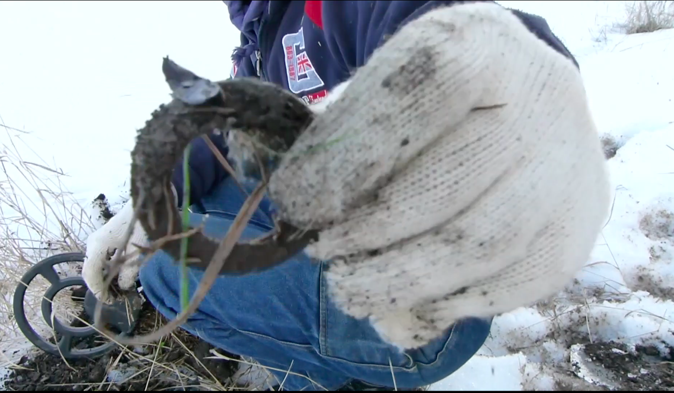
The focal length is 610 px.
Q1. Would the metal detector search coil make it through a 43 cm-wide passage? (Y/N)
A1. Y.

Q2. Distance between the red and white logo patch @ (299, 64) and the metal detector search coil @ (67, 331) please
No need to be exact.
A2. Estimated: 56 cm.

